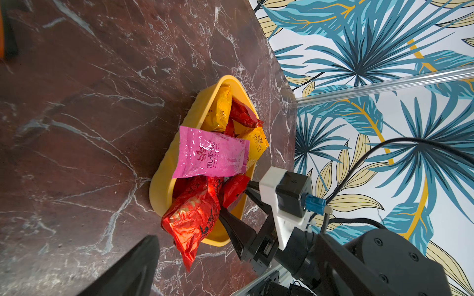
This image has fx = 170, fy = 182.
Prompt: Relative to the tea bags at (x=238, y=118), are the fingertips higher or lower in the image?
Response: Lower.

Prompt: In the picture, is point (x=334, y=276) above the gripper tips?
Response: No.

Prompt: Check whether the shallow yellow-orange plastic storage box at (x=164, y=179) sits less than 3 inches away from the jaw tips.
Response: No.

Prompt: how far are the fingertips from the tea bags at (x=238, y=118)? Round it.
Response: Approximately 9 inches.

